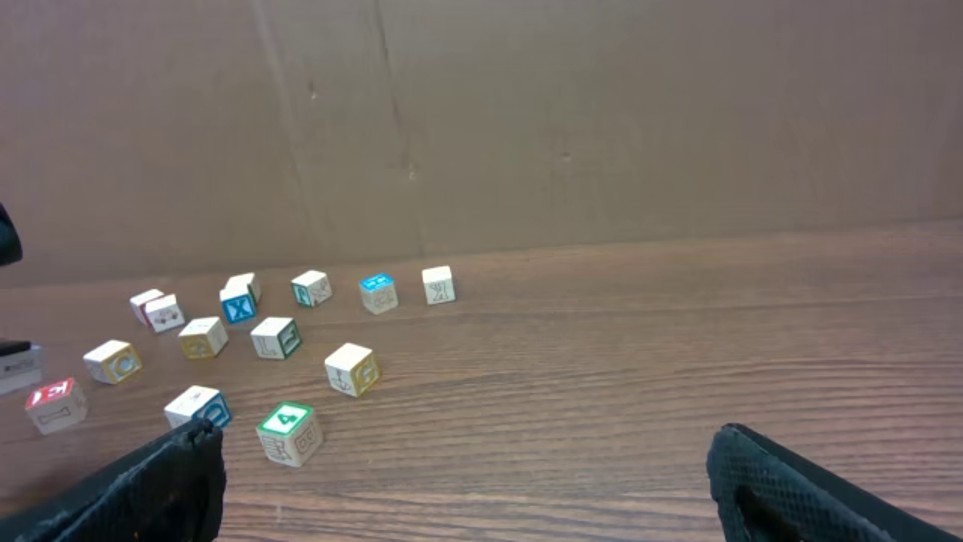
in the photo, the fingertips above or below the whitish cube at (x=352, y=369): Below.
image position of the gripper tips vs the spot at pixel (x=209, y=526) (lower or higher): Higher.
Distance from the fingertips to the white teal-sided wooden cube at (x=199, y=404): 36 centimetres.
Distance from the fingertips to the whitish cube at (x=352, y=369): 32 centimetres.
